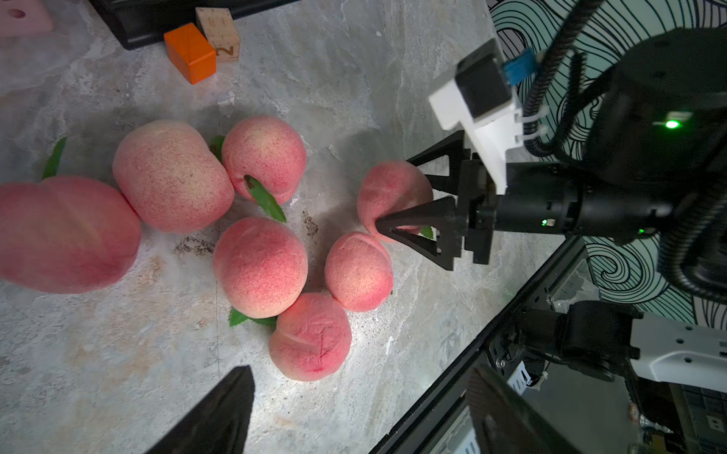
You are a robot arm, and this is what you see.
Query: To avoid crossing, the arm entering from the image's left edge should take which object, the peach located at column 311, row 336 or the orange cube located at column 190, row 51?
Result: the orange cube
Query: If the image is read out row by row starting from the top, is the peach located at column 311, row 336 reached before the wooden block located at column 216, row 24?
Result: no
Query: Which of the image's two halves, right or left, should you print if you want the wooden block located at column 216, row 24 in the print?
Result: left
Query: What sign is the orange cube located at column 190, row 51's horizontal offset from centre if rightward counts as positive, positive or negative?
Result: negative
Query: Hit the wooden block located at column 216, row 24 sideways toward the nearest side edge of the frame. Which way is that, left or right?
Result: left
